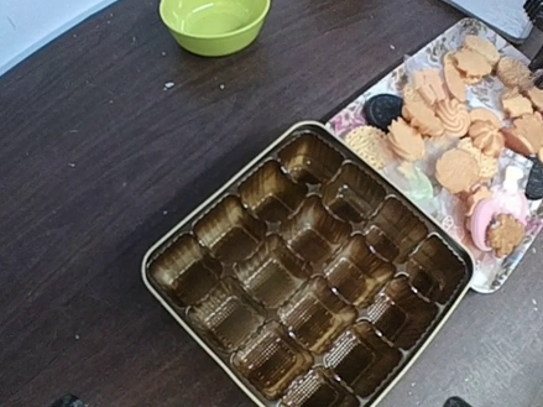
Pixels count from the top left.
(1) How far is the point at (10, 88) from me, looking through this camera? Tell me briefly.
Solution: I'd estimate 40.9 centimeters.
(2) What's nearer the camera in this picture, the point at (431, 261) or the point at (175, 123)? Tell me briefly.
Solution: Pretty sure it's the point at (431, 261).
(3) How far do you reckon the point at (55, 321) is from the point at (431, 261)? Tell me briefly.
Solution: That's roughly 31.0 centimeters.
(4) Can you estimate how far the point at (335, 79) is from the point at (10, 88)? Tell me briefly.
Solution: Close to 37.1 centimeters.
(5) Which is more close to camera, the point at (335, 79) or the point at (387, 299)? Tell me briefly.
Solution: the point at (387, 299)
(6) Say which is more distant from the camera: the point at (398, 111) or the point at (55, 321). Tell me briefly.
Solution: The point at (398, 111) sits farther back.
(7) I need the actual distance from the point at (398, 111) to the point at (387, 299), not the on-screen one. Tell me briefly.
Solution: Close to 17.9 centimeters.
